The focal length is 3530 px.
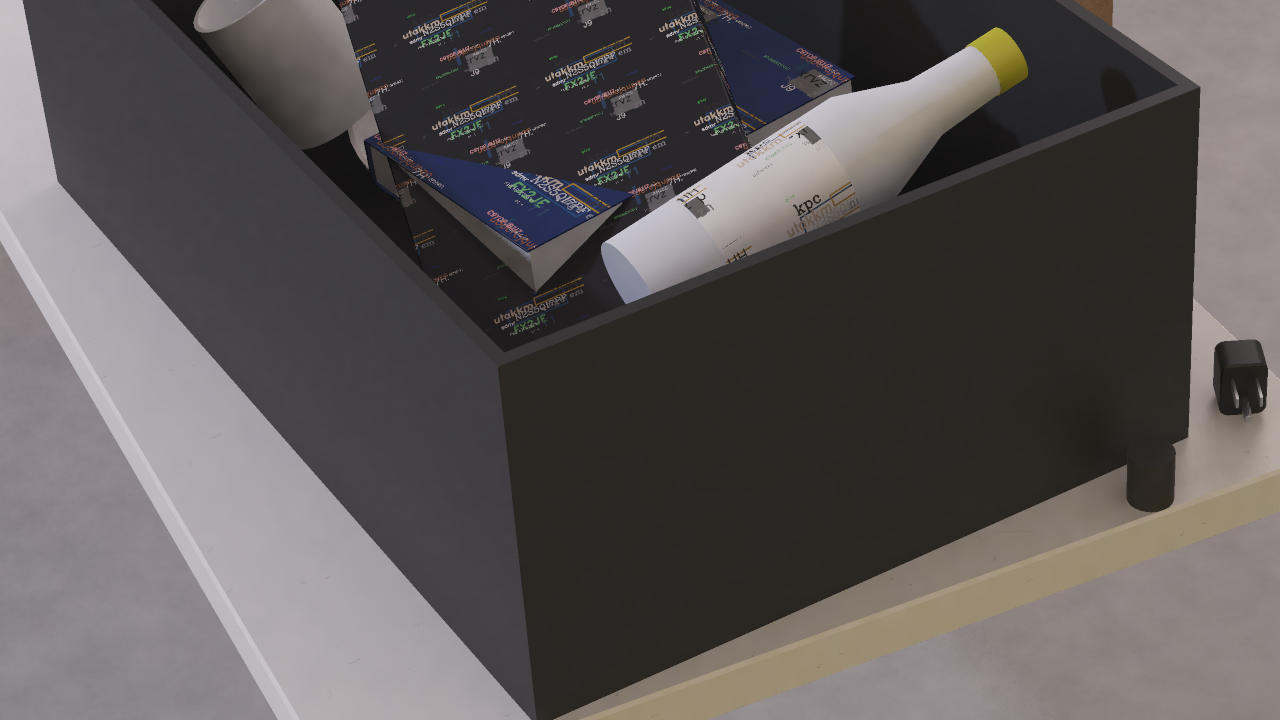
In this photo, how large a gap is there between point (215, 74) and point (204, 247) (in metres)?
0.144

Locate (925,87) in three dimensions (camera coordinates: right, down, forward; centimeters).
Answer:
(14.2, -13.6, 175.9)

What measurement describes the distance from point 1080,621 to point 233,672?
0.652 meters

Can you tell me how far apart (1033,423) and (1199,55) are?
1602mm

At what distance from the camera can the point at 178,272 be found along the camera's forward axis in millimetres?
2000

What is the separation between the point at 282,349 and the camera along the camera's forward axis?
1879 millimetres

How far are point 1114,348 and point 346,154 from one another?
1.826 feet

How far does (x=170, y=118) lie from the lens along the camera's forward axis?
1.909 m

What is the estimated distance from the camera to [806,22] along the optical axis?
2084mm

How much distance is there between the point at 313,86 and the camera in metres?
2.043

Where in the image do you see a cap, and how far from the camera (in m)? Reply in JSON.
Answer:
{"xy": [1151, 474], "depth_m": 1.820}

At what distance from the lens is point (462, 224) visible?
6.004 feet

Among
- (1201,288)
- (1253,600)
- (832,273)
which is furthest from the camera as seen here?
(1201,288)

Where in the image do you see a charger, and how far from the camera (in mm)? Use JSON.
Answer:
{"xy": [1240, 378], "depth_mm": 1881}

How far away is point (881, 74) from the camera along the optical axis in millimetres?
2025

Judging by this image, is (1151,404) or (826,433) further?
(1151,404)

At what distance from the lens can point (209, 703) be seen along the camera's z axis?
2.692 metres

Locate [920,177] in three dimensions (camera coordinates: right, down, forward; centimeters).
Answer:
(16.1, -10.5, 202.8)

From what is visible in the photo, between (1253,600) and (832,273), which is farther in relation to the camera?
(1253,600)
